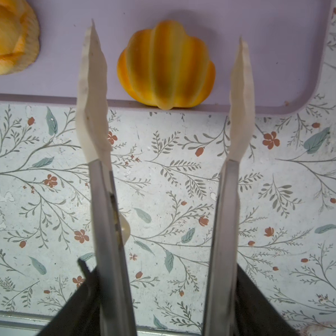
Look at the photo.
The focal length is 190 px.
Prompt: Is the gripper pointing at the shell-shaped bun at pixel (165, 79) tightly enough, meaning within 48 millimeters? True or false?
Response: false

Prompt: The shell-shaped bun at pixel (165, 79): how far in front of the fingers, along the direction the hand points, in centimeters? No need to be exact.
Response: 10 centimeters

